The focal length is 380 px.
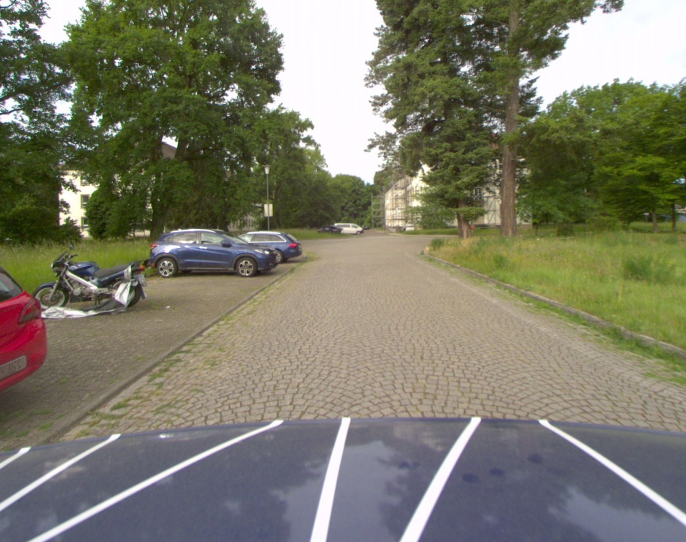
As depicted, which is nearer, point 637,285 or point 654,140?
point 637,285

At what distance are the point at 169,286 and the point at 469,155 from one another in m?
19.2

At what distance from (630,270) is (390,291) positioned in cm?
518

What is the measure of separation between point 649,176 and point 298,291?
111 ft

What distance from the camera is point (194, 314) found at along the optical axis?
801cm

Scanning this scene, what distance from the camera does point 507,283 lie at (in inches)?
382

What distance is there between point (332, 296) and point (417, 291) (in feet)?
7.19

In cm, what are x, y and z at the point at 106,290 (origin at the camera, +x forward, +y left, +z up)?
(766, 463, -35)

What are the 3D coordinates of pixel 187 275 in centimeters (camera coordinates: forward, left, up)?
(1414, 567, -12)

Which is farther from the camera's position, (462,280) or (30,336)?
(462,280)

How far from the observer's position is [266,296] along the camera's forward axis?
32.4ft

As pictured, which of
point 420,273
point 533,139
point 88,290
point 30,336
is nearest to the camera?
point 30,336

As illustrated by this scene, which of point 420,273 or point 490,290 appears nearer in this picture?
point 490,290

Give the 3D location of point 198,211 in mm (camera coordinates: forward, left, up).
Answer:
(48865, 18558, 7701)

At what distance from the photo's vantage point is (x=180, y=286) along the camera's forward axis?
1187 cm

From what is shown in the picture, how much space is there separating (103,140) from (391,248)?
735 inches

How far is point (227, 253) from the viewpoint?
494 inches

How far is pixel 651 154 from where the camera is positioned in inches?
1090

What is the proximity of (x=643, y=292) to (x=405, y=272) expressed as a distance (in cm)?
702

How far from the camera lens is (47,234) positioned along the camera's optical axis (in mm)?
29427

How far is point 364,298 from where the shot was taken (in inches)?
353

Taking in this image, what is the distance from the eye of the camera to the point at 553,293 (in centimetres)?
827

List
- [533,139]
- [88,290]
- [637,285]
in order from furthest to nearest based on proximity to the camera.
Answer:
[533,139] → [637,285] → [88,290]
